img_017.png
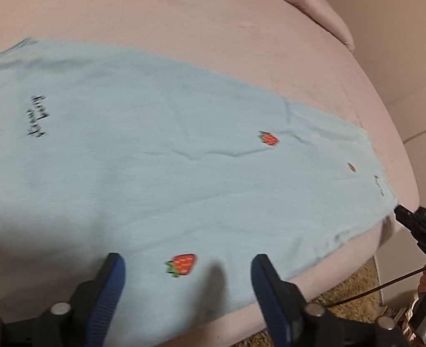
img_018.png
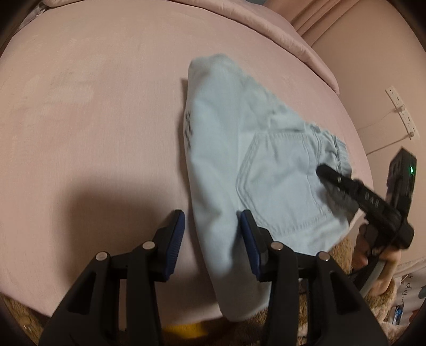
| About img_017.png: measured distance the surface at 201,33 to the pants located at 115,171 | 206 mm. |
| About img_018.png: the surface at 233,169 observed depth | 126 mm. |
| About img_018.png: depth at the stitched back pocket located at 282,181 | 158 mm. |
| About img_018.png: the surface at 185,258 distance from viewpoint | 99 mm. |
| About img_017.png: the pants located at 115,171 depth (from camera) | 139 mm. |
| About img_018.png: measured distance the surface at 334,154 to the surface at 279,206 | 149 mm. |
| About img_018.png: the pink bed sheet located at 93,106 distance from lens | 97 mm. |
